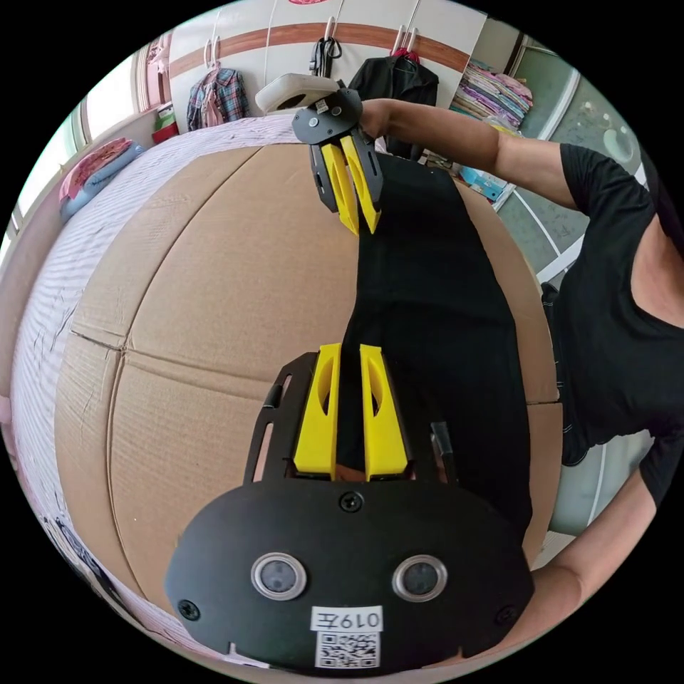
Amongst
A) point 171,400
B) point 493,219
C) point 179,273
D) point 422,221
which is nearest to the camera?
point 171,400

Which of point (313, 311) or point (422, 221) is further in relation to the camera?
point (422, 221)

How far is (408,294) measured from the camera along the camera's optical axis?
310 mm

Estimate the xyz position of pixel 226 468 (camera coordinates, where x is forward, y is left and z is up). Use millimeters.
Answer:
(211, 156, -160)

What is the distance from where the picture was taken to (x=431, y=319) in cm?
30.2

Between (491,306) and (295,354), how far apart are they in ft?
1.226

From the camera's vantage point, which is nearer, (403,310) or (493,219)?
(403,310)

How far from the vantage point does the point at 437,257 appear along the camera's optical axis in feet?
1.139

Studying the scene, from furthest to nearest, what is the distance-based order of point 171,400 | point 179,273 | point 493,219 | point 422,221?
point 493,219 > point 422,221 > point 179,273 > point 171,400

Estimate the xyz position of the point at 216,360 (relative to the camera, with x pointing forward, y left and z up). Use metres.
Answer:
(0.255, 0.183, -0.017)

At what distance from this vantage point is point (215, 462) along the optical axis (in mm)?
211

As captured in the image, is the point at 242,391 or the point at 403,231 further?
the point at 403,231

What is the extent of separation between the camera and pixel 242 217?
352 millimetres

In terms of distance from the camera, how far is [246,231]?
0.338 m

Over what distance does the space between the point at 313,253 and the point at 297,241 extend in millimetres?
44

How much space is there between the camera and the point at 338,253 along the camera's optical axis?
334mm

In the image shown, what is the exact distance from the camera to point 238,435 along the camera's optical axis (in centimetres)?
22.8

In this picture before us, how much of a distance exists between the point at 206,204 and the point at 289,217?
0.863ft

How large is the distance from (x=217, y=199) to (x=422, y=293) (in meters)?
0.552

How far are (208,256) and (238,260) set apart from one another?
0.073 meters

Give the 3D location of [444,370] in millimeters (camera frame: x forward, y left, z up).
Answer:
(279, -153, -34)

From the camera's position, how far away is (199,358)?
253mm

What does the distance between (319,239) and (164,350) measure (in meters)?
0.334
